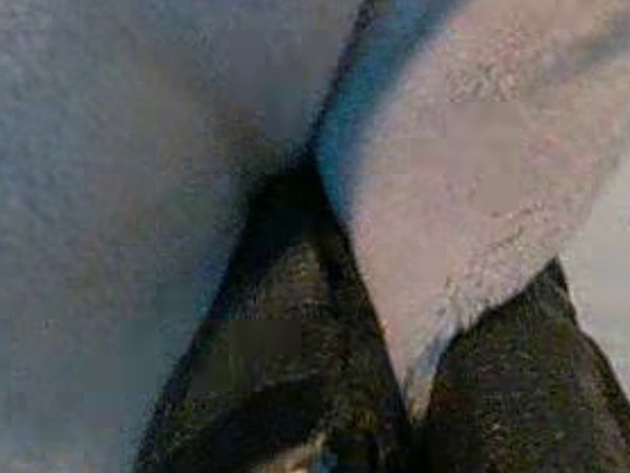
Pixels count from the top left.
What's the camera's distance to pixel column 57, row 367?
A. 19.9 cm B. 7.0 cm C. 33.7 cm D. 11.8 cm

B. 7.0 cm

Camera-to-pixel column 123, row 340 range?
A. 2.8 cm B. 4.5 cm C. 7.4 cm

C. 7.4 cm

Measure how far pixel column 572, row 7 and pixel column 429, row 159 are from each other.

1.7 cm

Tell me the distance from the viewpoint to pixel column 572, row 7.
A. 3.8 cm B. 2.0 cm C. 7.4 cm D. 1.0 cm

C. 7.4 cm

